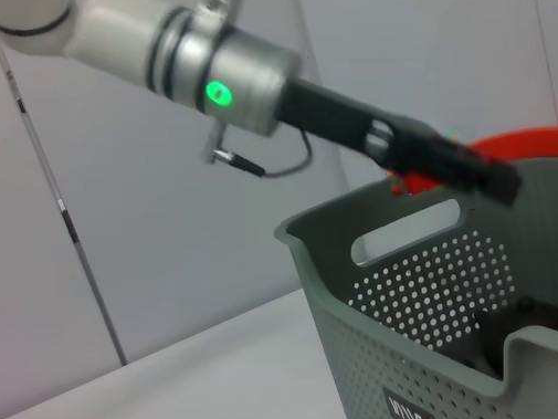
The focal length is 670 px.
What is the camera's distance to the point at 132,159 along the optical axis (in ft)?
2.83

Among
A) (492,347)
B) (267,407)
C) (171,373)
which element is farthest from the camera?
(171,373)

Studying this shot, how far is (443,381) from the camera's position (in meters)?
0.34

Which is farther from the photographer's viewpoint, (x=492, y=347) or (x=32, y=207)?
(x=32, y=207)

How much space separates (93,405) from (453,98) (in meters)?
0.53

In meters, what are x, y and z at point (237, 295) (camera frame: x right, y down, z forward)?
(-0.059, 0.121, 0.937)

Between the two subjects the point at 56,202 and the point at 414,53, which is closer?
the point at 414,53

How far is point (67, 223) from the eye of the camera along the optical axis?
0.85 m

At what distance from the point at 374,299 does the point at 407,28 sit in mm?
312

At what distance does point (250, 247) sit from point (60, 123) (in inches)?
11.67

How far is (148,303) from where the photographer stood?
35.39 inches

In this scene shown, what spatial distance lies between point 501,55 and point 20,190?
0.57 m

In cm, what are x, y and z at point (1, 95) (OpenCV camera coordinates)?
(-32.7, -13.4, 80.1)

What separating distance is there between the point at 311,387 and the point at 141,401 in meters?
0.21

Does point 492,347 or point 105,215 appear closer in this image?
point 492,347

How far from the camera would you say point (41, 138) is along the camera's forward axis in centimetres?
82.3

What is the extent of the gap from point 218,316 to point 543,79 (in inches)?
21.18

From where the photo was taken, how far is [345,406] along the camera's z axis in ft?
1.72

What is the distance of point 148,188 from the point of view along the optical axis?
875 mm

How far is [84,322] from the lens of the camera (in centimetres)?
87.6

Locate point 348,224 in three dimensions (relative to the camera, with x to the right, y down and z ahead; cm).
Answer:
(5.8, 1.3, 55.8)

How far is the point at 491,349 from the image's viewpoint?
0.58m

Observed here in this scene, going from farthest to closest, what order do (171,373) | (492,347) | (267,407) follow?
(171,373) > (267,407) > (492,347)
